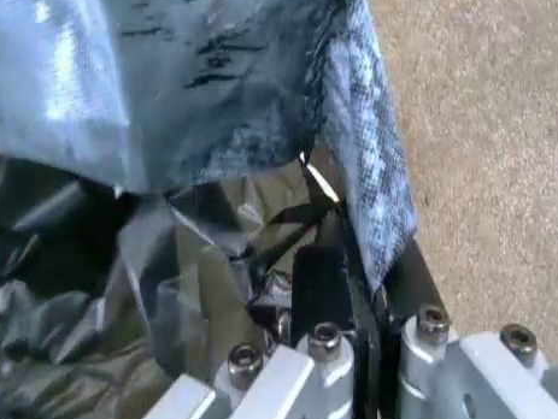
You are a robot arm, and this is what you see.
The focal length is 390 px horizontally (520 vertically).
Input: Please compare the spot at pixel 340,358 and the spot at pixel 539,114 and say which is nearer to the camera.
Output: the spot at pixel 340,358
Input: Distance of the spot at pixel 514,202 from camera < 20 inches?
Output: yep
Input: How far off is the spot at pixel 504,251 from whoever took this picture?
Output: around 12.7 inches
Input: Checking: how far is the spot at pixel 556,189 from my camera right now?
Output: around 12.0 inches
